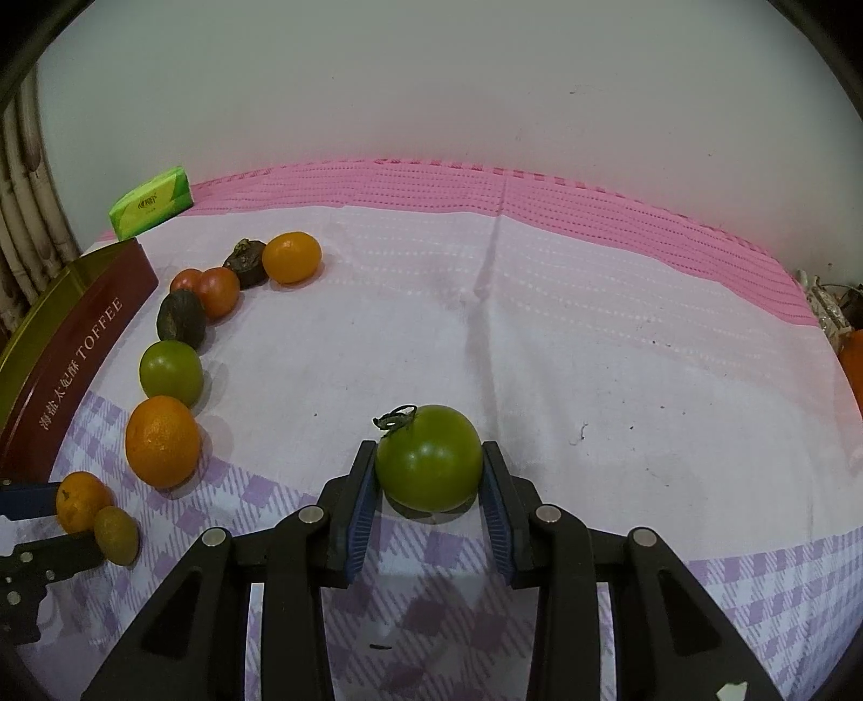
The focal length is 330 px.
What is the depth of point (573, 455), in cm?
12.5
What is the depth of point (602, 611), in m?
0.087
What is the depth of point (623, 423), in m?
0.134
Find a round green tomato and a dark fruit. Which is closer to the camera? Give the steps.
Round green tomato: pixel (430, 461), depth ~ 9.5 cm
Dark fruit: pixel (181, 320), depth ~ 14.6 cm
Depths: 9.5 < 14.6
Answer: round green tomato
